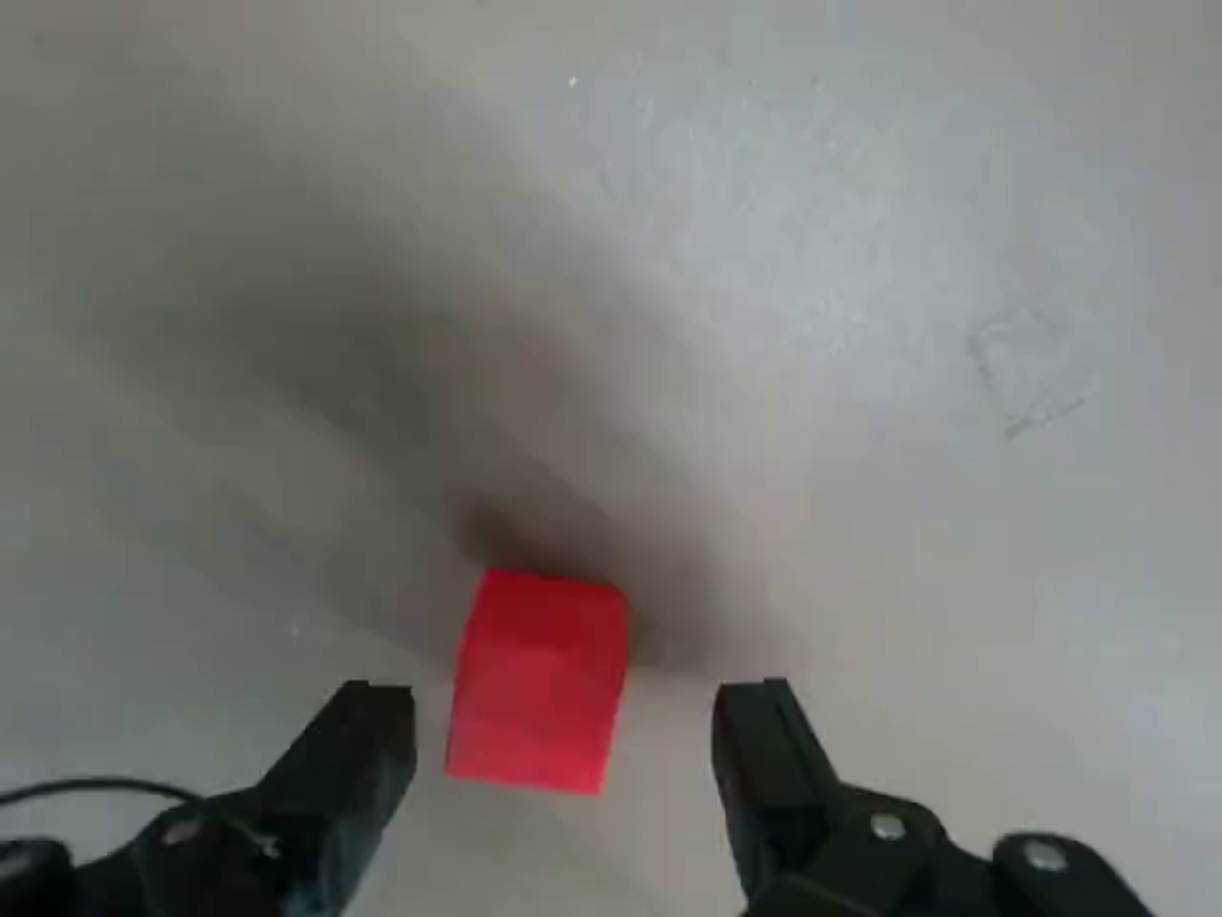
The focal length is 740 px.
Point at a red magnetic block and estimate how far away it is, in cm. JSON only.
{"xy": [545, 644], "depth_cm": 15.3}
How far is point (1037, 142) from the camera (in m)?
0.159
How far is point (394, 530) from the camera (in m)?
0.179
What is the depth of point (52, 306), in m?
0.162
